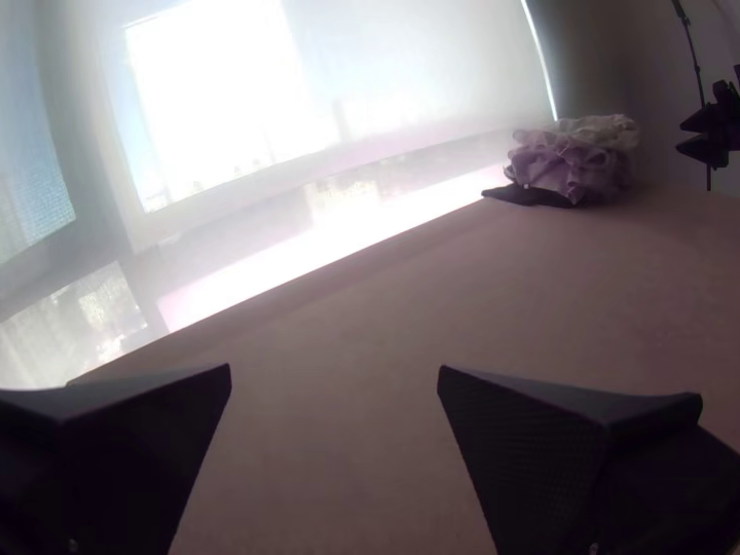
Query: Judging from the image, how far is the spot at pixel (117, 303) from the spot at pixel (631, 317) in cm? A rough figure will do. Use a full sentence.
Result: Going straight from the spot at pixel (117, 303) to the spot at pixel (631, 317) covers 77 centimeters.
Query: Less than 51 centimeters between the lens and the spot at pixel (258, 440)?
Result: Yes
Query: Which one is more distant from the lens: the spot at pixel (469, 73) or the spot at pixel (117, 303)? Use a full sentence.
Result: Between the spot at pixel (469, 73) and the spot at pixel (117, 303), the greater distance from the camera belongs to the spot at pixel (469, 73).
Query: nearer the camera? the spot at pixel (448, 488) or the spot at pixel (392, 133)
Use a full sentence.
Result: From the camera's viewpoint, the closer of the spot at pixel (448, 488) and the spot at pixel (392, 133) is the spot at pixel (448, 488).
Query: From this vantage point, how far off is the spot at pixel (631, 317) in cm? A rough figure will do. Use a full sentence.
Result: In this image, the depth of the spot at pixel (631, 317) is roughly 27 centimeters.
